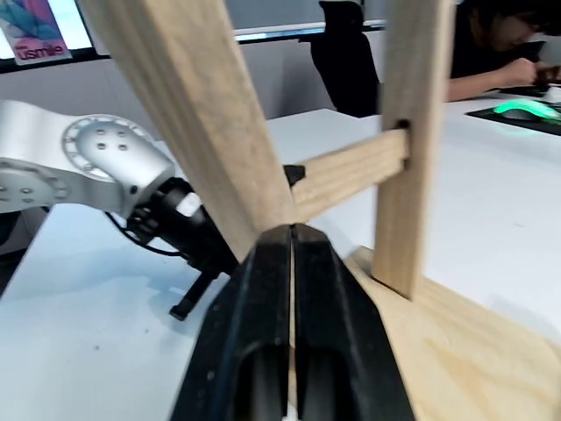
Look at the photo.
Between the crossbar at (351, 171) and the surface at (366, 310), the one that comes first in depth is the surface at (366, 310).
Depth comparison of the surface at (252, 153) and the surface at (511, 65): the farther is the surface at (511, 65).
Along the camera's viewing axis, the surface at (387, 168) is 6.3 inches out.
